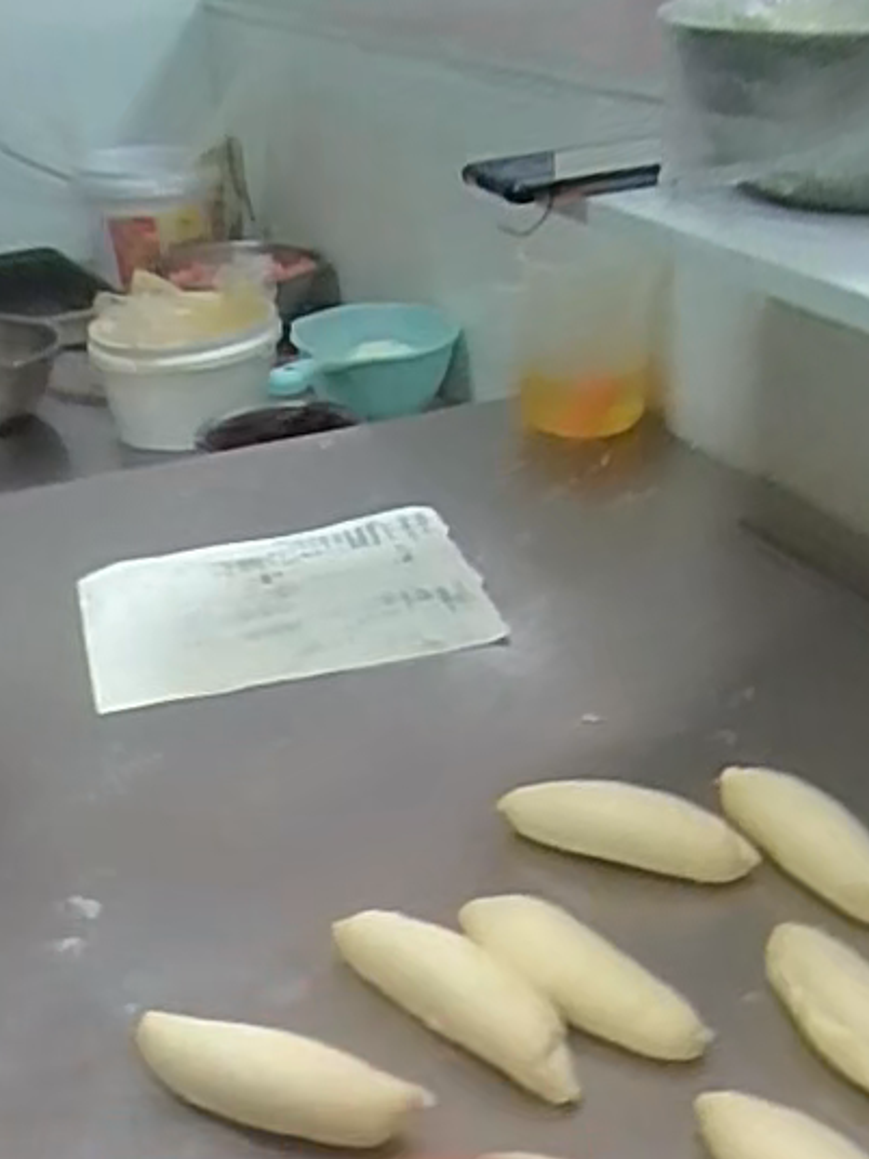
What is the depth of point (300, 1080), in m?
0.48
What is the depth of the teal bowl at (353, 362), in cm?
138.4
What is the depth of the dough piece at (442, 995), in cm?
52.8
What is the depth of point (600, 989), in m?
0.51
